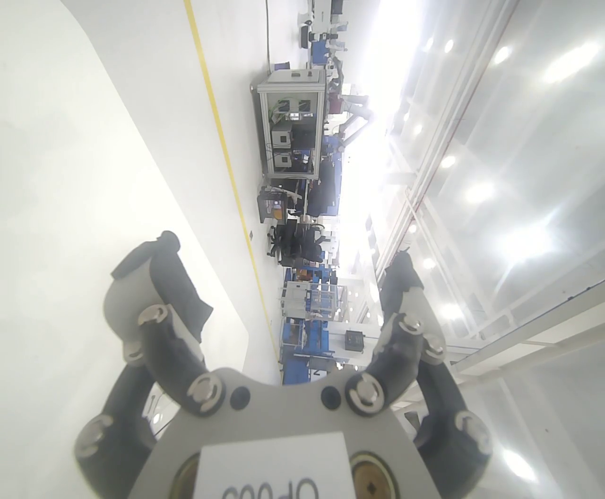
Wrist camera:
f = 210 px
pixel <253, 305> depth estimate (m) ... 3.35
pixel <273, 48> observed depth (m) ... 3.33
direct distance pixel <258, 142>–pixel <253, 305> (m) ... 2.47
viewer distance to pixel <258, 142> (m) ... 3.06
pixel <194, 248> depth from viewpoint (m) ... 0.46
